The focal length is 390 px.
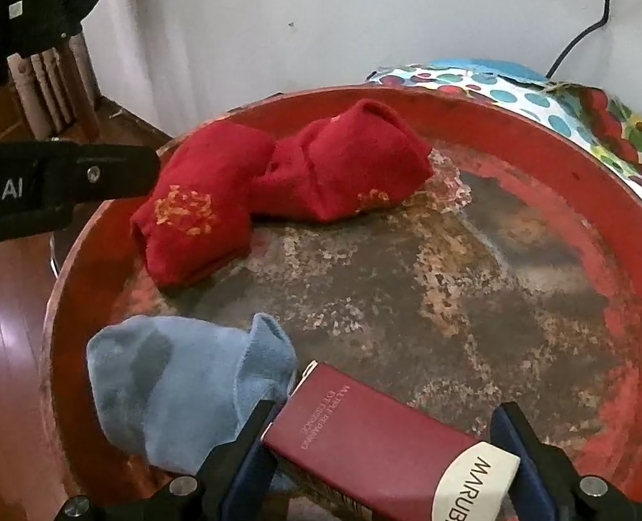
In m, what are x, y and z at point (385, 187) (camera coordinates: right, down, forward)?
(0.034, -0.039, 0.207)

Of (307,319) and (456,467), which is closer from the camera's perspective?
(456,467)

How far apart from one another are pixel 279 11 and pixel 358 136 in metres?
0.551

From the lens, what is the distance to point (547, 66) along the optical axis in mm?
331

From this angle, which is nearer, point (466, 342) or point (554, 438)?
point (554, 438)

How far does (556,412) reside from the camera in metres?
0.136

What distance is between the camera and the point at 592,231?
0.206m

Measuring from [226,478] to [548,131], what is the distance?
265 mm

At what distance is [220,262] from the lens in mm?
200

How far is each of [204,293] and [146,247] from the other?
41mm

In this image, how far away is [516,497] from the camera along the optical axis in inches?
3.00

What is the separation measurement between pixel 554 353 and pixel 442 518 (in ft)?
0.388

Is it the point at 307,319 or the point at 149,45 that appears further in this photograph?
the point at 149,45

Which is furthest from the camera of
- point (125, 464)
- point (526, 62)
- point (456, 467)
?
point (526, 62)

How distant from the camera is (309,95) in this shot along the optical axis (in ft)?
0.870

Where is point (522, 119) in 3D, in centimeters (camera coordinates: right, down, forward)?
(13.3, -10.2, 23.3)

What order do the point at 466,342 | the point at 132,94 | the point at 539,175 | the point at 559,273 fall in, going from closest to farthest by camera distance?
1. the point at 466,342
2. the point at 559,273
3. the point at 539,175
4. the point at 132,94

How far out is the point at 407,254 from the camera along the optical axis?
0.668 feet

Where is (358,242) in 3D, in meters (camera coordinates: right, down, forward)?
(0.020, -0.010, 0.212)

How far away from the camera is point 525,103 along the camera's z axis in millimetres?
279

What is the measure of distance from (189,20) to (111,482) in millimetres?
1014

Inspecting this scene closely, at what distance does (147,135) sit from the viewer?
1548 mm

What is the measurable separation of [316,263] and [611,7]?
0.366 m
